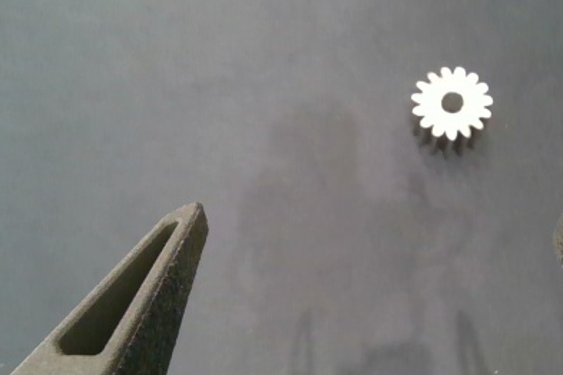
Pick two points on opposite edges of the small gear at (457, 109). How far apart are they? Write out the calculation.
Real size ~ 4.7 cm
Edge pixels: (413, 109), (487, 109)
Apparent size = 487 - 413 = 74 px
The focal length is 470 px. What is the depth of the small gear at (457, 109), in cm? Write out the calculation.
Depth = focal length * real size / apparent size = 470 * 4.7 / 74 = 29.9 cm
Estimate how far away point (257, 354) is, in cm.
30.8
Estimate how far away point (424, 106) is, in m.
0.301
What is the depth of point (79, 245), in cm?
33.1
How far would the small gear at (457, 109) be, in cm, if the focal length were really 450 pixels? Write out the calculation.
Depth = focal length * real size / apparent size = 450 * 4.7 / 74 = 28.6 cm
